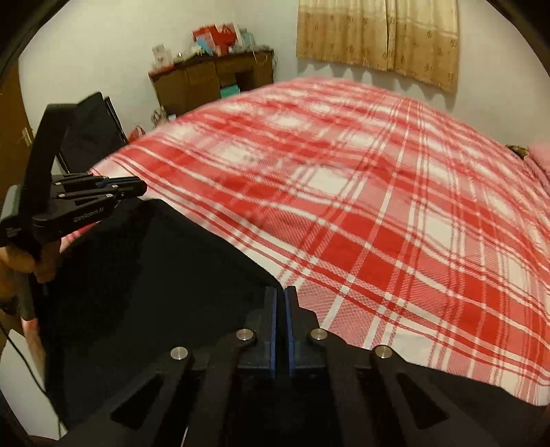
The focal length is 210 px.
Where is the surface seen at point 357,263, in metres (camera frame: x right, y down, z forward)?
(0.064, 0.022, 0.159)

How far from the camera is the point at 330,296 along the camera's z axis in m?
0.143

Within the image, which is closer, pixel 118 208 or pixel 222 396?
pixel 222 396

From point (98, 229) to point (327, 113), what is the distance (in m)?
0.468

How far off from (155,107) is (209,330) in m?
2.119

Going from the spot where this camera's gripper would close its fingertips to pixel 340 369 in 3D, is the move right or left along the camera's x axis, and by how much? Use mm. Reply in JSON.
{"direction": "right", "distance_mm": 19}

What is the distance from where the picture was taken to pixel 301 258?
16.6 cm

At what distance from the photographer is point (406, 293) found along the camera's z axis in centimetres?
13.9

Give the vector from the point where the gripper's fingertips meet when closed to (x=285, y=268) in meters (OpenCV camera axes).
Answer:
(0.005, -0.011, 0.032)

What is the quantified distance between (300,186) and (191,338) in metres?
0.181

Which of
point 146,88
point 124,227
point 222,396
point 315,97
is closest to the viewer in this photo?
point 222,396

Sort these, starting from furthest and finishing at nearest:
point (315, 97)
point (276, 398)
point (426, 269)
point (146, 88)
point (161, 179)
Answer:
1. point (146, 88)
2. point (315, 97)
3. point (161, 179)
4. point (426, 269)
5. point (276, 398)

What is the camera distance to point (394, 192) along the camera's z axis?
0.215m

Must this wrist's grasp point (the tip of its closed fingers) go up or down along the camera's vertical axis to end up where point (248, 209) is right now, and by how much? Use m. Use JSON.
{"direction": "up", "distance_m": 0.062}

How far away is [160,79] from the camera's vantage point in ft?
3.955

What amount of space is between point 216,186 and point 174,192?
5.3 cm

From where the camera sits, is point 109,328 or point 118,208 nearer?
point 109,328

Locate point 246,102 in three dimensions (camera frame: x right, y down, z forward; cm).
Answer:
(-7.3, -31.8, 42.5)

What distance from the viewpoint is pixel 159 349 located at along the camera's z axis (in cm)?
11.6

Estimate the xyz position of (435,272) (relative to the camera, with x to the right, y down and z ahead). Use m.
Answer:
(0.141, 0.033, 0.148)

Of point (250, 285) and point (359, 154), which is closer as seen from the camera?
point (250, 285)

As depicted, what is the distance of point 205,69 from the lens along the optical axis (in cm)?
118.2

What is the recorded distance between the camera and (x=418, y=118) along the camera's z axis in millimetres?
446

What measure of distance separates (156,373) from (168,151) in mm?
334

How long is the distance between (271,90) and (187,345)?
25.90 inches

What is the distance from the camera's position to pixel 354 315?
0.132 metres

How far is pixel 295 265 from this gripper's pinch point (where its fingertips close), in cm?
3.8
